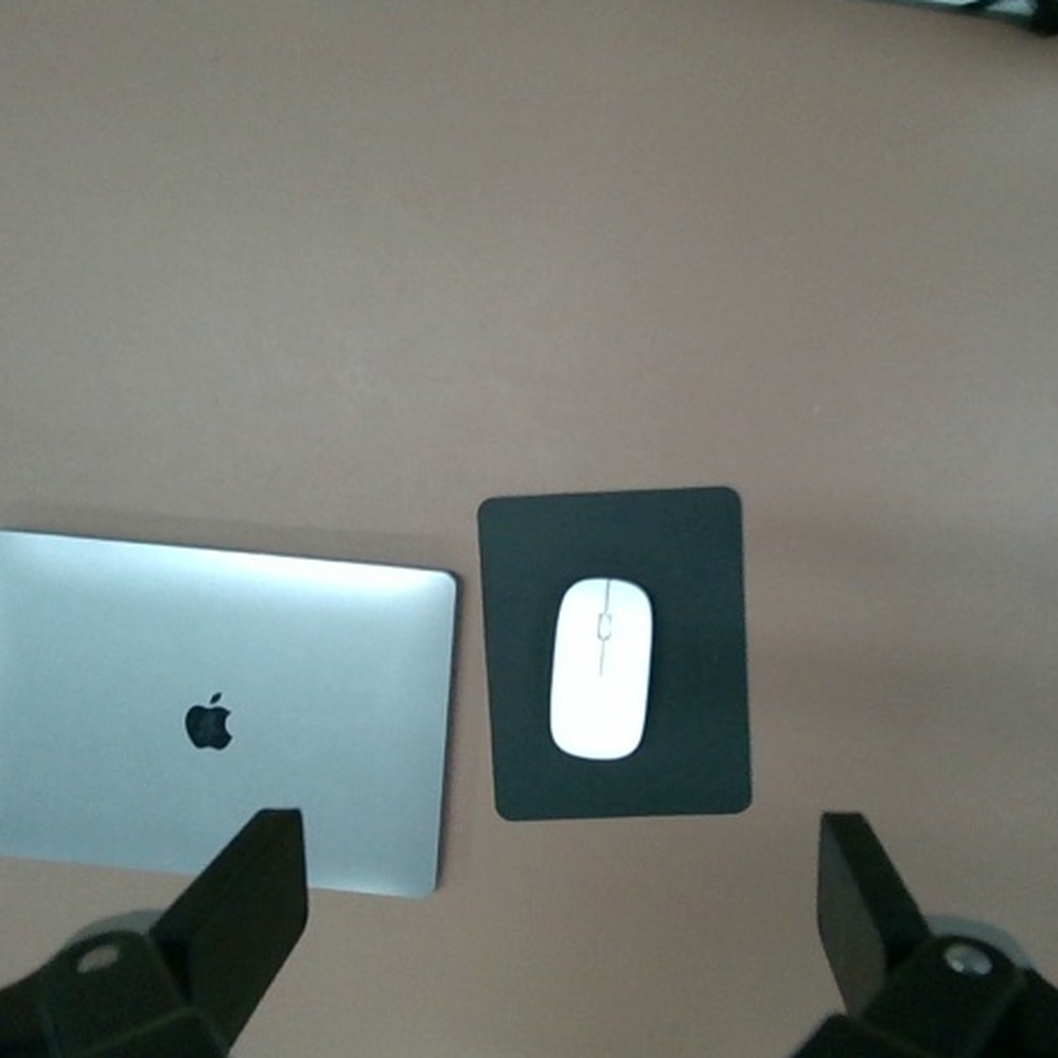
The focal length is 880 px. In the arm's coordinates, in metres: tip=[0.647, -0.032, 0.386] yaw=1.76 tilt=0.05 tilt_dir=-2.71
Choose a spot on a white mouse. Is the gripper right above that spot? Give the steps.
White mouse: at (605, 616)
Going straight down, the gripper lands at: (608, 603)
Error right in the image ≈ -0.002 m
Error up in the image ≈ -0.008 m
Image right, in the arm's axes = (cos(yaw), sin(yaw)) = (cos(1.76), sin(1.76)) = (-0.188, 0.982)
Image up, in the arm's axes = (-sin(yaw), cos(yaw)) = (-0.982, -0.188)
Move = error right × image right + error up × image up = -0.002 × (-0.188, 0.982) + (-0.008) × (-0.982, -0.188) = (0.008, 0.000) m
Goal = tip + move = (0.647, -0.032) + (0.008, 0.000) = (0.655, -0.032) m
Length of the move = √(0.008² + 0.000²) = 0.008 m
Lined up (within 0.02 m)? 0.008 < 0.02, so yes
